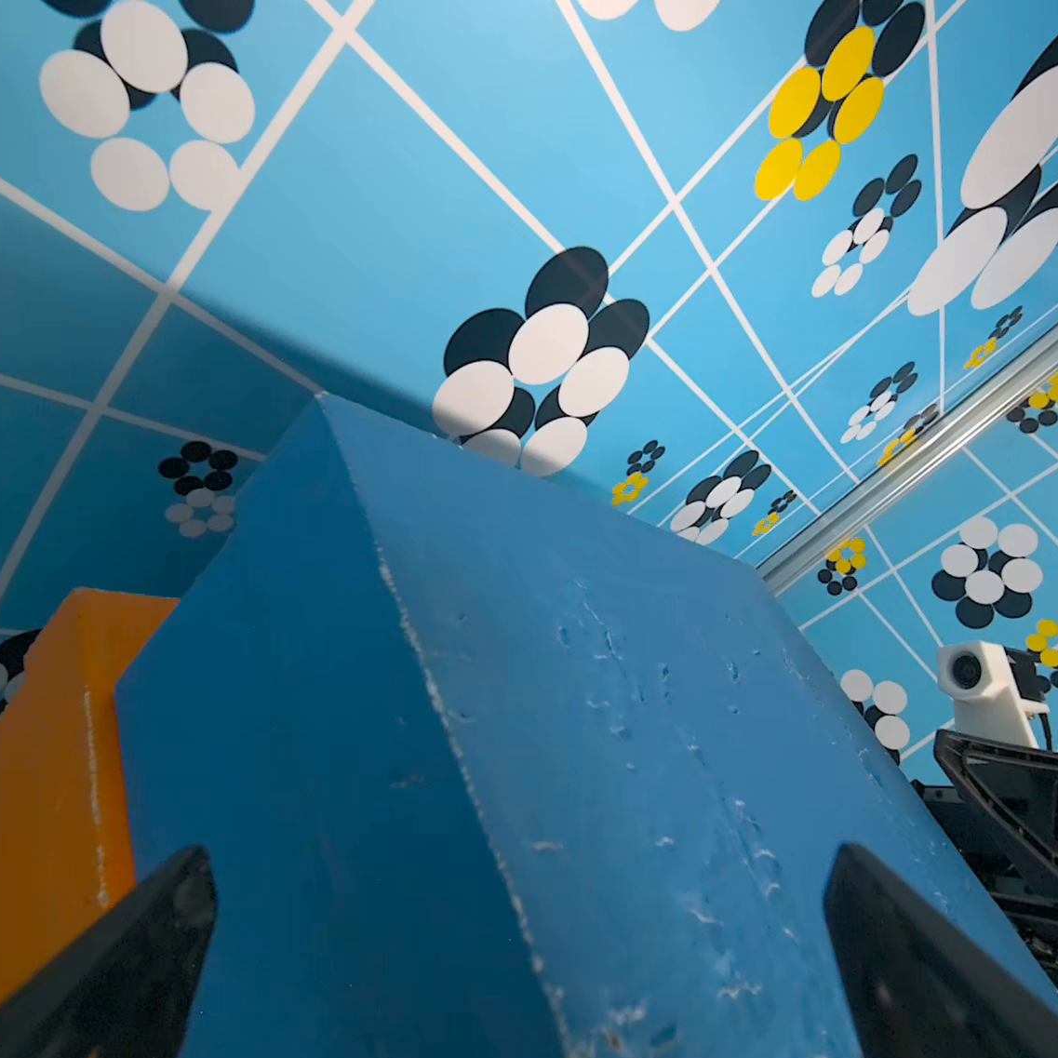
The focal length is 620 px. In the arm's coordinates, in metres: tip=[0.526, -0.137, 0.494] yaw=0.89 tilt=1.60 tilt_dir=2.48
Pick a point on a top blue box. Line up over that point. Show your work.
Top blue box: at (551, 724)
Going straight down, the gripper lands at: (467, 911)
Error right in the image ~ 0.008 m
Error up in the image ~ 0.035 m
Image right, in the arm's axes = (cos(yaw), sin(yaw)) = (cos(0.89), sin(0.89)) = (0.629, 0.777)
Image up, in the arm's axes = (-sin(yaw), cos(yaw)) = (-0.777, 0.629)
Move = error right * image right + error up * image up = 0.008 * (0.629, 0.777) + 0.035 * (-0.777, 0.629) = (-0.022, 0.028) m
Goal = tip + move = (0.526, -0.137) + (-0.022, 0.028) = (0.504, -0.109) m
Distance to move = sqrt((-0.022)**2 + 0.028**2) = 0.036 m
Lined up before the move (within 0.02 m)? 0.036 >= 0.02, so no
